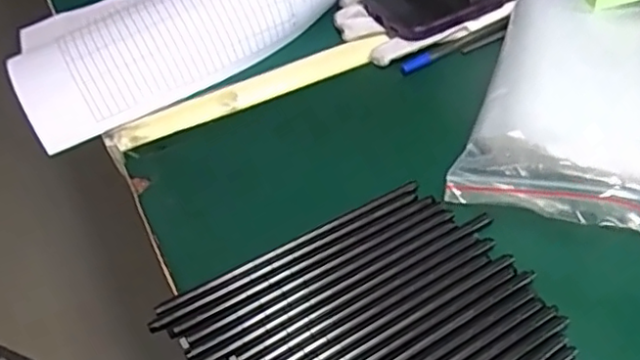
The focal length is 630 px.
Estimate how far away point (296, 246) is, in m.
0.375
